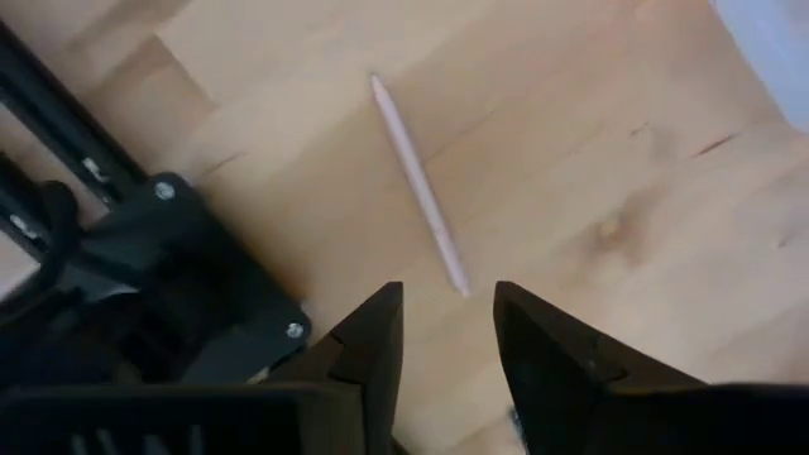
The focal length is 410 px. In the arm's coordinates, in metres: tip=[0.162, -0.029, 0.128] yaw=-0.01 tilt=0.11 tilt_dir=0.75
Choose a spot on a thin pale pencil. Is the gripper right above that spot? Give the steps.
Thin pale pencil: pixel (417, 183)
Spot straight below the gripper: (407, 199)
Error right in the picture ≈ 0.006 m
Error up in the picture ≈ 0.010 m
Picture right, in the arm's axes = (cos(yaw), sin(yaw)) = (cos(-0.01), sin(-0.01)) = (1.000, -0.010)
Picture up, in the arm's axes = (-sin(yaw), cos(yaw)) = (0.010, 1.000)
Move = error right · picture right + error up · picture up = 0.006 · (1.000, -0.010) + 0.010 · (0.010, 1.000) = (0.006, 0.010) m
Goal = tip + move = (0.162, -0.029) + (0.006, 0.010) = (0.168, -0.019) m
Length of the move = √(0.006² + 0.010²) = 0.012 m
Lined up (within 0.02 m)? 0.012 < 0.02, so yes
